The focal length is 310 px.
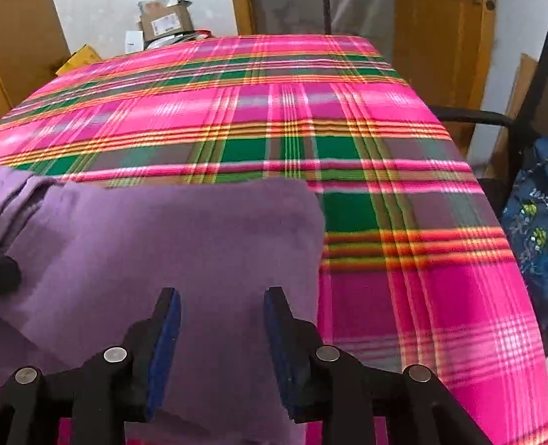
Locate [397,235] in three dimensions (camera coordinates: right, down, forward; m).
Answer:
(0.079, 0.009, 0.185)

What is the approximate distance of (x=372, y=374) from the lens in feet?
0.258

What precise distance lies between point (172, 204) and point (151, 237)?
0.085 feet

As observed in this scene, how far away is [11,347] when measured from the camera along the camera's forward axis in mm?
122

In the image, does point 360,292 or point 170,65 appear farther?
point 170,65

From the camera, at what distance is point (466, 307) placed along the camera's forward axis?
0.480 feet

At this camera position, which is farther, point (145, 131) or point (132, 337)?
point (145, 131)

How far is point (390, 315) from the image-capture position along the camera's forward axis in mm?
149

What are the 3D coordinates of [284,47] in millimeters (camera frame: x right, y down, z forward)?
(28, -311, 488)

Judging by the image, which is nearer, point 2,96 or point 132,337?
point 132,337

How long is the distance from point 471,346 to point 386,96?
28.4 centimetres

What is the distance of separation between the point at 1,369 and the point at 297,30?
1.793 metres

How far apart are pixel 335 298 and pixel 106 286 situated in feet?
0.401

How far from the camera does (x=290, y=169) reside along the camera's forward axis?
234mm

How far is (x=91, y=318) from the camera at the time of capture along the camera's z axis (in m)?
0.132

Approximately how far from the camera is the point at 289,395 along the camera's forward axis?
0.072m

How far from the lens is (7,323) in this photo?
12.8 centimetres
